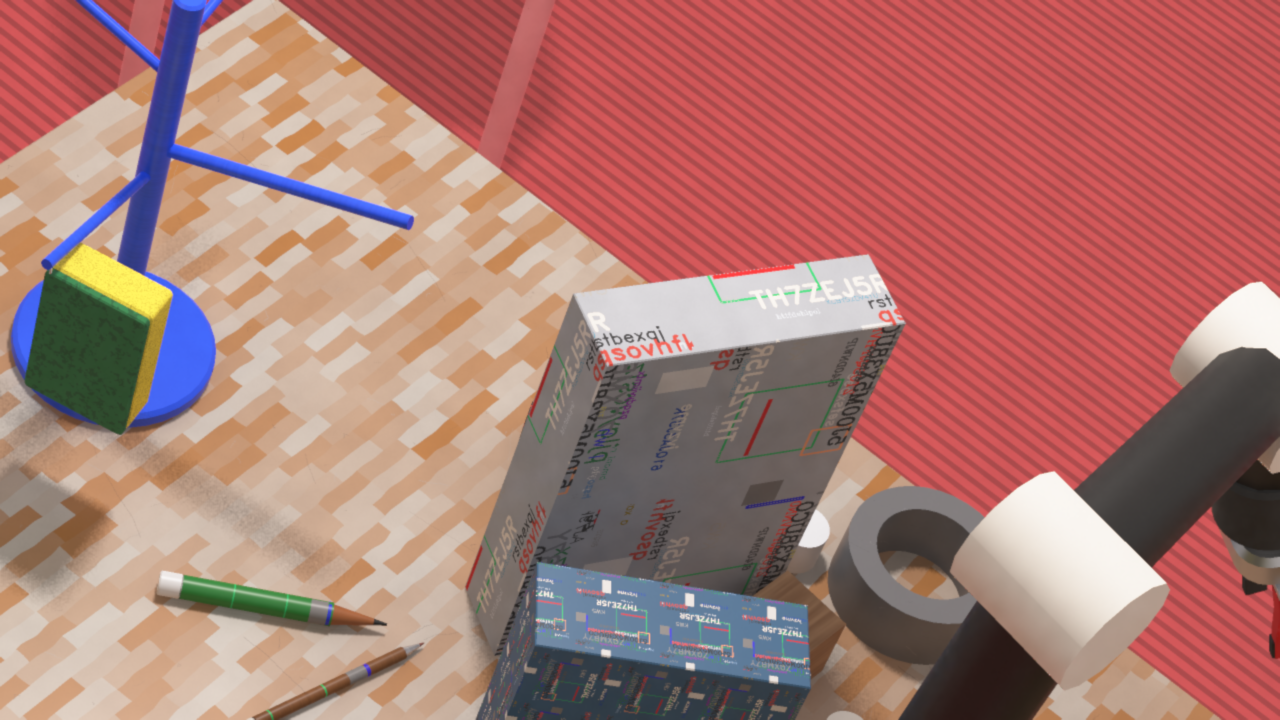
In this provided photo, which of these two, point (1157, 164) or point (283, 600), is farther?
point (1157, 164)

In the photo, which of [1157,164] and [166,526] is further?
[1157,164]

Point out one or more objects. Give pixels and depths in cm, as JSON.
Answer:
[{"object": "sponge", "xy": [97, 337], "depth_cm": 205.7}, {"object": "box", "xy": [687, 430], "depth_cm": 205.3}]

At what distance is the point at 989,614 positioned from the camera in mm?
1674

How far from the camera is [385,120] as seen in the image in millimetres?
2471

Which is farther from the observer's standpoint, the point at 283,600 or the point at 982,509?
the point at 982,509

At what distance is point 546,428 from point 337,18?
67.90 inches

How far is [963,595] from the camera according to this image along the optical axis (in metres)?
2.254

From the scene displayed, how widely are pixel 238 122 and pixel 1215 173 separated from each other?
69.78 inches

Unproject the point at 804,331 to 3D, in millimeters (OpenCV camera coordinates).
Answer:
(99, -17, 2023)

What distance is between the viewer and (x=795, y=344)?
2.022 meters

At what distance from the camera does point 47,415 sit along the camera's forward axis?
2214 mm

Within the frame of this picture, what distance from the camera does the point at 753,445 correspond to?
209.6cm

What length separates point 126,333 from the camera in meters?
2.044

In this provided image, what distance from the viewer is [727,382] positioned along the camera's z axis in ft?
6.650

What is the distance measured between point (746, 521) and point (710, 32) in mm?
1751

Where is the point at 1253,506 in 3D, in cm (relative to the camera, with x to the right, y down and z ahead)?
(35.4, 8.5, 193.9)

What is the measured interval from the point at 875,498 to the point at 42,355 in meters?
0.577
